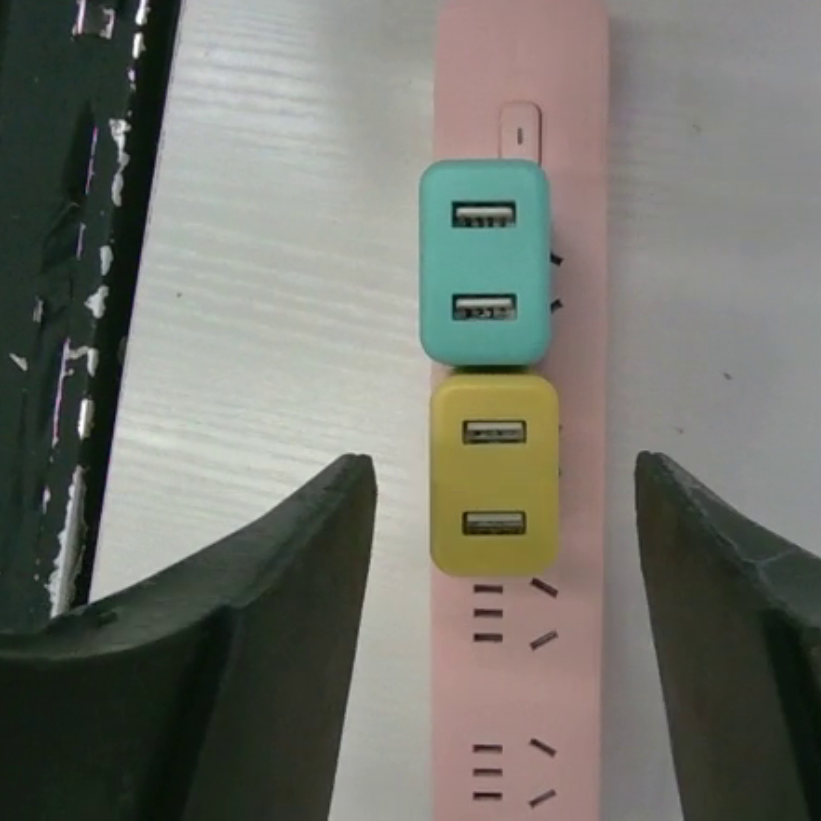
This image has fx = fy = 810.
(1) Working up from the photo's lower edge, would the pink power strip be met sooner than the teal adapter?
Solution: no
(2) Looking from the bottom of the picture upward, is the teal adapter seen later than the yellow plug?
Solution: yes
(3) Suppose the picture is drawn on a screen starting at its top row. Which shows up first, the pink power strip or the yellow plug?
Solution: the pink power strip
